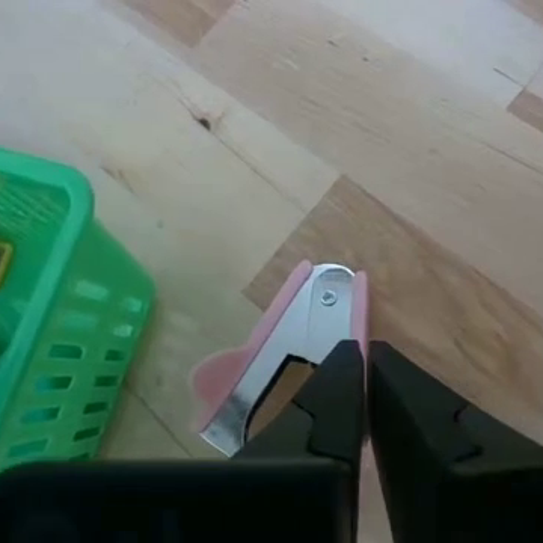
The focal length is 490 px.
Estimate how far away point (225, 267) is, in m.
0.147
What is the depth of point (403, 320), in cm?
13.3
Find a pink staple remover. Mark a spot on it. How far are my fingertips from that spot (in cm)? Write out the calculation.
Where the fingertips would meet: at (366, 362), depth ≈ 11.0 cm
Pink staple remover: at (312, 317), depth ≈ 12.7 cm
Forward = object depth − fingertip depth = 12.7 − 11.0 = 1.7 cm
Right of the fingertips ≈ -1.2 cm
Down from the fingertips ≈ -0.8 cm
Straight-line distance = √(forward² + right² + down²) = √(1.7² + (-1.2)² + (-0.8)²) = 2.2 cm
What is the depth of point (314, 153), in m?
0.151
